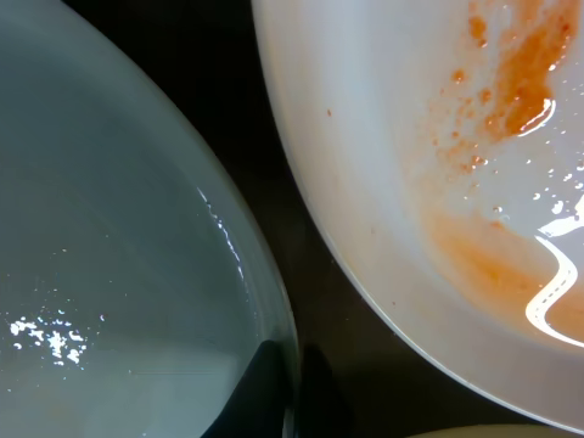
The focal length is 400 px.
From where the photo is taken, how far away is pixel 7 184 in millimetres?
89

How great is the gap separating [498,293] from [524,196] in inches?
0.90

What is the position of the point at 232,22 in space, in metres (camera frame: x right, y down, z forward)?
(-0.011, -0.038, 0.075)

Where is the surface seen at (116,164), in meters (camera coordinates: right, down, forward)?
(-0.039, -0.012, 0.086)

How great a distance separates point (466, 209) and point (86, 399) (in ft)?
0.380

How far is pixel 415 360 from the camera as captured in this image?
104 millimetres

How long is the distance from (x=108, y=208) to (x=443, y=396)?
0.100 meters

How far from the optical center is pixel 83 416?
11.8 centimetres

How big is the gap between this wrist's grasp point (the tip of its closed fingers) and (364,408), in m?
0.033

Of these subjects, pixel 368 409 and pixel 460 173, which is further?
pixel 368 409

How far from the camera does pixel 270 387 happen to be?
2.82 inches

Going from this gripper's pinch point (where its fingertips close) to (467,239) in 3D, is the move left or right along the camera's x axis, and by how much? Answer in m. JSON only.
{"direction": "right", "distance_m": 0.038}

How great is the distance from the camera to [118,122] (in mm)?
82

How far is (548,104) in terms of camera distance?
73 millimetres

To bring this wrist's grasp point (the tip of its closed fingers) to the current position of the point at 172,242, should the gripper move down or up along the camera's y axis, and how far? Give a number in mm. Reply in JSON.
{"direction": "up", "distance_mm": 29}

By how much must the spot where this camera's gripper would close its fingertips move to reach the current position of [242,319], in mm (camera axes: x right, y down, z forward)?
(-11, -10, 1)

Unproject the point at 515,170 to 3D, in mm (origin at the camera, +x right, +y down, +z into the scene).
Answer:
(45, -10, 79)

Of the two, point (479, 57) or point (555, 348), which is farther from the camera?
point (555, 348)

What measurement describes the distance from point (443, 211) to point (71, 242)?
0.086 meters

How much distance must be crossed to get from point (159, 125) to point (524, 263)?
83mm

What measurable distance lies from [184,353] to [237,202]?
0.149 ft

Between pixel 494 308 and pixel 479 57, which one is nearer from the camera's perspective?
pixel 479 57

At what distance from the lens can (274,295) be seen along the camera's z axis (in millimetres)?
91

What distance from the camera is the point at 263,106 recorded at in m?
0.080

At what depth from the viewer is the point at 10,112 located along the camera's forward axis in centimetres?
8.2
